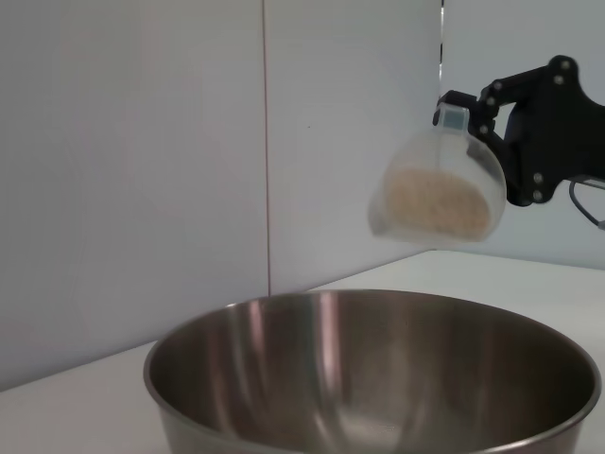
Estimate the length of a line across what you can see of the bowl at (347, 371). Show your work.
Physical span ~ 19.7 cm
Edges: (145, 372), (597, 372)
Span in the image = 597 - 145 = 452 px
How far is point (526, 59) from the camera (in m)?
0.826
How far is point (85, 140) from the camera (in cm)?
49.9
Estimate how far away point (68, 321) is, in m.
0.508
